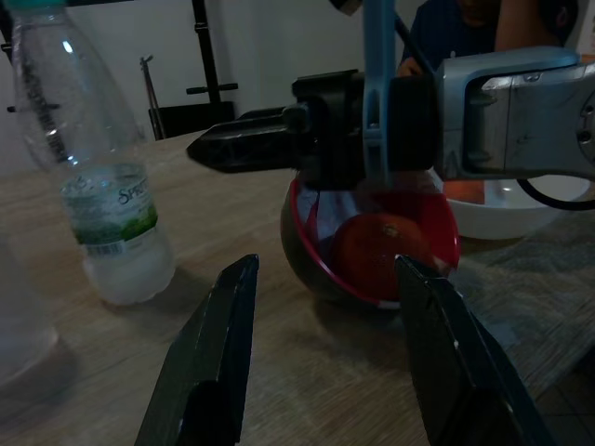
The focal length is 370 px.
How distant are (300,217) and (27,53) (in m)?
0.183

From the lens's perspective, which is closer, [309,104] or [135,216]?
[309,104]

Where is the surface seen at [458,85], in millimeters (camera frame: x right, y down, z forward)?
(70, -62, 160)

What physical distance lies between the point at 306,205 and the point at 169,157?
15.24 inches

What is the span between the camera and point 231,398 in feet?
0.234

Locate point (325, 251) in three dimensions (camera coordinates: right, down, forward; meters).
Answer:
(0.019, 0.018, 0.262)

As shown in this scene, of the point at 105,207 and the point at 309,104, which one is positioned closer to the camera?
the point at 309,104

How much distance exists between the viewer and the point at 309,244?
22.5 centimetres

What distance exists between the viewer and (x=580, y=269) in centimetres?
28.2

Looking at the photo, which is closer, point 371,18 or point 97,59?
point 371,18

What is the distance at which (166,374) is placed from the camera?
0.068 m

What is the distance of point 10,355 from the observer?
0.223 m

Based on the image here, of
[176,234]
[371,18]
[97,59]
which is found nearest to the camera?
[371,18]

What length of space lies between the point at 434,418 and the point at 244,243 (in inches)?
10.87

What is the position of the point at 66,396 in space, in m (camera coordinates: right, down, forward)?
(-0.136, 0.099, 0.213)

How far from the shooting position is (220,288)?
8.5 cm

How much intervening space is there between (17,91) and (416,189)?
0.273 meters

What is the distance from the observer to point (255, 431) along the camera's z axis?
0.189 metres

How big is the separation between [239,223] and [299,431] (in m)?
0.223

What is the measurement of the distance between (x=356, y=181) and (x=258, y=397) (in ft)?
0.428

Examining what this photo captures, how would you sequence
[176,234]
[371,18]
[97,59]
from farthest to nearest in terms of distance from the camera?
[176,234] > [97,59] > [371,18]

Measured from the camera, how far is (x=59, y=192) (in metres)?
0.234

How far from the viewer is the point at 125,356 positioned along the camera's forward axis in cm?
23.5
